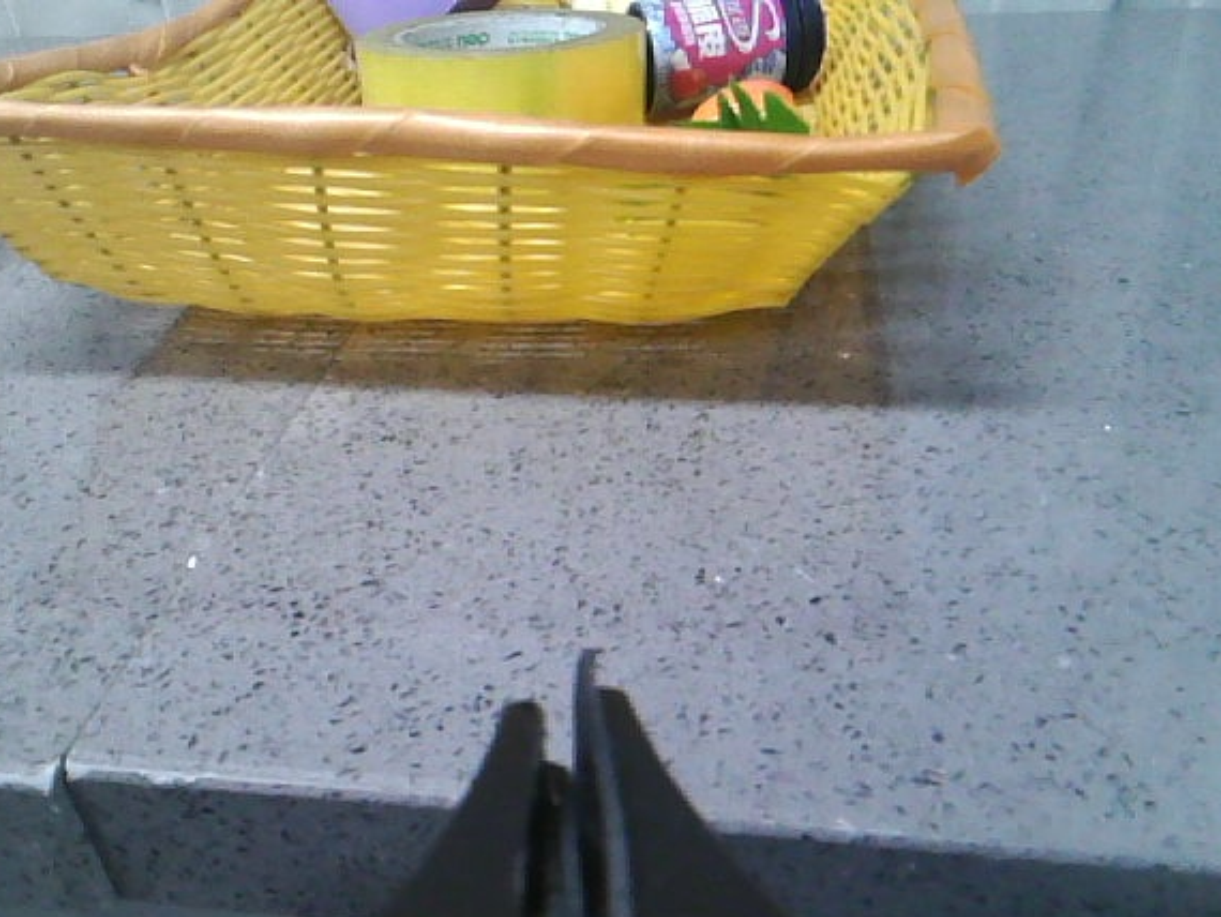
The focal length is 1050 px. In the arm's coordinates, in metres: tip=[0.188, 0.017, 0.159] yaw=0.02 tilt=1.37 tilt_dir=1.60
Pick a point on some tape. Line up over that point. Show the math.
Tape: at (502, 65)
Where the gripper would land: below the picture
Gap right in the picture ≈ -0.018 m
Gap up in the picture ≈ 0.304 m
Picture right, in the arm's axes = (cos(yaw), sin(yaw)) = (cos(0.02), sin(0.02)) = (1.000, 0.020)
Picture up, in the arm's axes = (-sin(yaw), cos(yaw)) = (-0.020, 1.000)
Move = gap right × picture right + gap up × picture up = -0.018 × (1.000, 0.020) + 0.304 × (-0.020, 1.000) = (-0.024, 0.304) m
Target = tip + move = (0.188, 0.017) + (-0.024, 0.304) = (0.164, 0.321) m
Distance to move = √((-0.024)² + 0.304²) = 0.305 m
Lined up to begin with (within 0.02 m)? 0.305 ≥ 0.02, so no
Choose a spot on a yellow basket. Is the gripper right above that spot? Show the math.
Yellow basket: at (408, 204)
Where the gripper would land: below the picture
Gap right in the picture ≈ -0.038 m
Gap up in the picture ≈ 0.181 m
Picture right, in the arm's axes = (cos(yaw), sin(yaw)) = (cos(0.02), sin(0.02)) = (1.000, 0.020)
Picture up, in the arm's axes = (-sin(yaw), cos(yaw)) = (-0.020, 1.000)
Move = gap right × picture right + gap up × picture up = -0.038 × (1.000, 0.020) + 0.181 × (-0.020, 1.000) = (-0.042, 0.180) m
Target = tip + move = (0.188, 0.017) + (-0.042, 0.180) = (0.146, 0.197) m
Distance to move = √((-0.042)² + 0.180²) = 0.185 m
Lined up (within 0.02 m)? 0.185 ≥ 0.02, so no
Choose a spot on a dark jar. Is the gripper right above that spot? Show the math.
Dark jar: at (727, 43)
Where the gripper would land: below the picture
Gap right in the picture ≈ 0.072 m
Gap up in the picture ≈ 0.399 m
Picture right, in the arm's axes = (cos(yaw), sin(yaw)) = (cos(0.02), sin(0.02)) = (1.000, 0.020)
Picture up, in the arm's axes = (-sin(yaw), cos(yaw)) = (-0.020, 1.000)
Move = gap right × picture right + gap up × picture up = 0.072 × (1.000, 0.020) + 0.399 × (-0.020, 1.000) = (0.064, 0.400) m
Target = tip + move = (0.188, 0.017) + (0.064, 0.400) = (0.252, 0.417) m
Distance to move = √(0.064² + 0.400²) = 0.405 m
Lined up (within 0.02 m)? 0.405 ≥ 0.02, so no
